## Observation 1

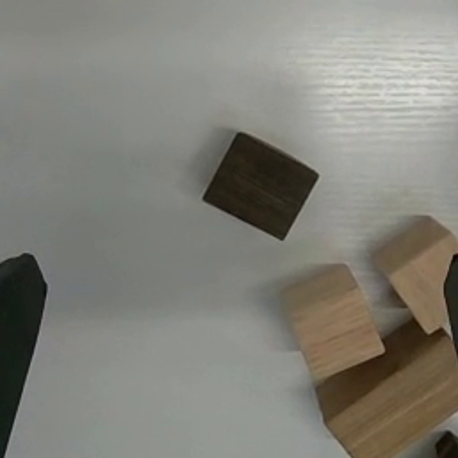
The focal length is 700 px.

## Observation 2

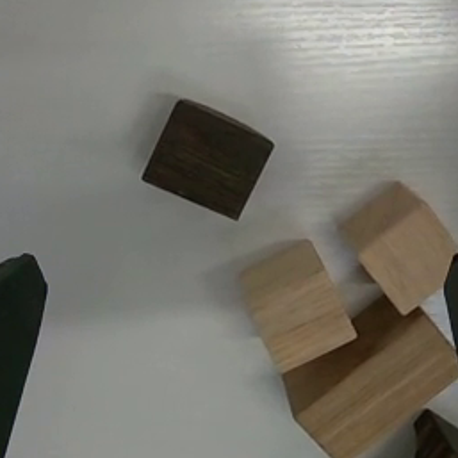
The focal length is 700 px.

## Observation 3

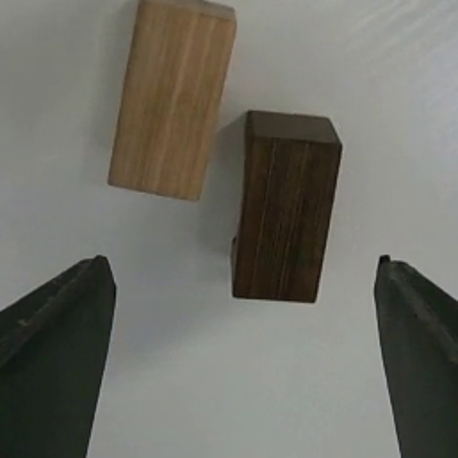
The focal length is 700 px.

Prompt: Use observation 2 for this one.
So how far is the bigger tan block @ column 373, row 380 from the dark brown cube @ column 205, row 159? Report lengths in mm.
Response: 97mm

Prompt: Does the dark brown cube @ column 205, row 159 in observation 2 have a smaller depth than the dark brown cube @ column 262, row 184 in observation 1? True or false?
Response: true

